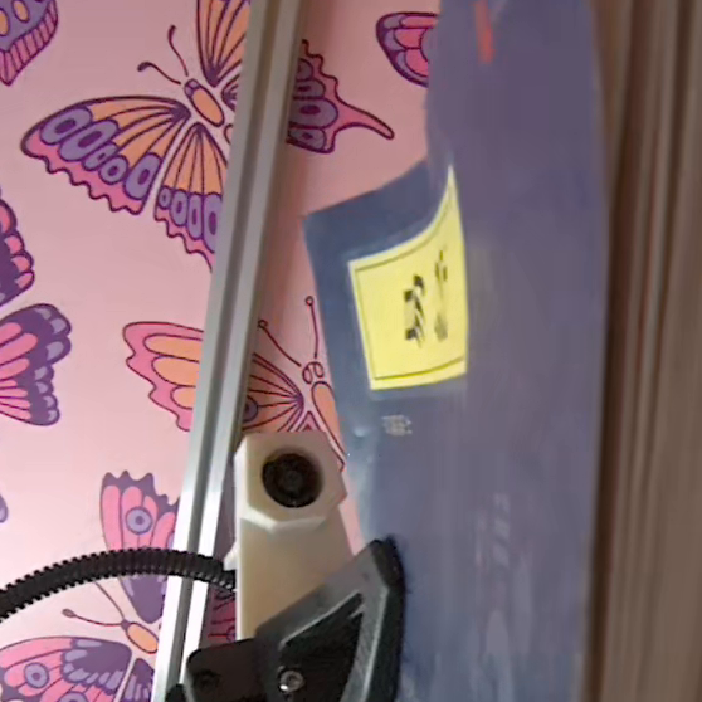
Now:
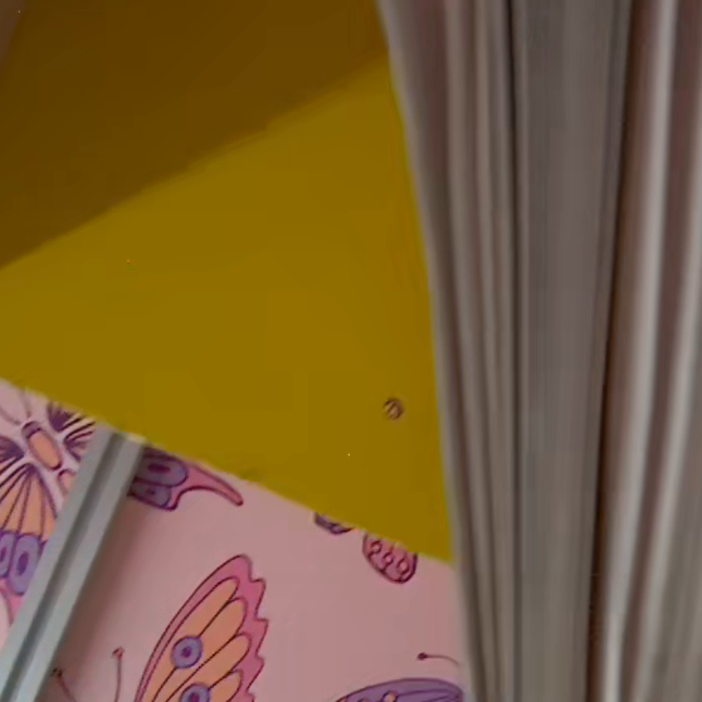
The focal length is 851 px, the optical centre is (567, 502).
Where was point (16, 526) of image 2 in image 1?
[200, 187]
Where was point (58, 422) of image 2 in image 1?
[212, 74]
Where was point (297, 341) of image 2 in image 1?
out of view
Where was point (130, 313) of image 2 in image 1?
out of view
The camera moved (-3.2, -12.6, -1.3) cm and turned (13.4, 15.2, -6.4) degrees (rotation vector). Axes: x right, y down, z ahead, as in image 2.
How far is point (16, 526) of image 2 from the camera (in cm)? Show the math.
In image 1: (200, 187)
Lens distortion: small, but non-square pixels can throw off triangulation
Depth by eye ≈ 57.1 cm
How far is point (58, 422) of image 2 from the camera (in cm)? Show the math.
In image 1: (212, 74)
Lens distortion: small, but non-square pixels can throw off triangulation
Depth by eye ≈ 57.6 cm
